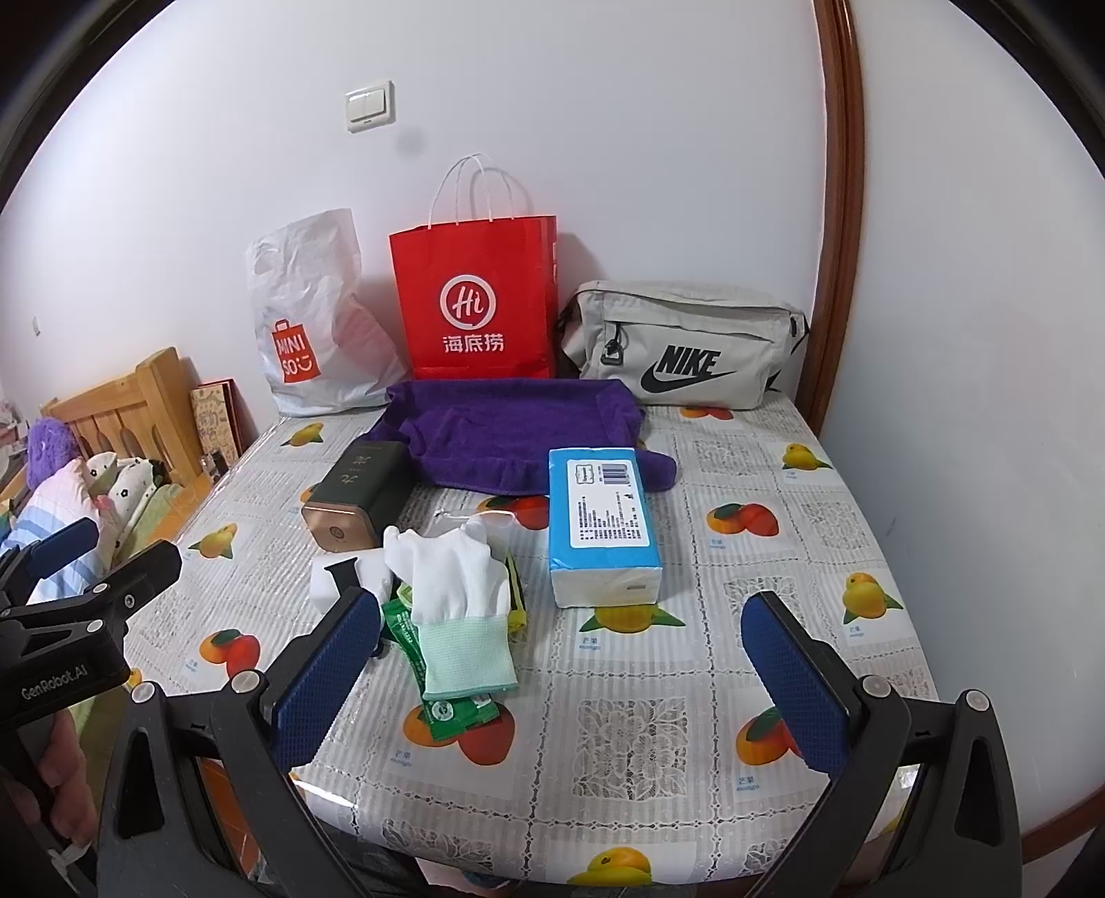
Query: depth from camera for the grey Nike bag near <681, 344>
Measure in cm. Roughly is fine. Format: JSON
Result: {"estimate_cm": 58}
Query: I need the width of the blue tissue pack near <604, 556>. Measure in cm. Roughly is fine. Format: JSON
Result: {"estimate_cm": 9}
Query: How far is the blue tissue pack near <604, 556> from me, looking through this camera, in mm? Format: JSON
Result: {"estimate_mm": 328}
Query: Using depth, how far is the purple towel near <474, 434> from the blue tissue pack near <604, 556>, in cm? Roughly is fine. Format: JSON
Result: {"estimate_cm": 31}
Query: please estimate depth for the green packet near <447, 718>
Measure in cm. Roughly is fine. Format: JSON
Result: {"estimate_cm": 27}
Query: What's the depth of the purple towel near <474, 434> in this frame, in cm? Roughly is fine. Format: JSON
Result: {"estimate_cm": 57}
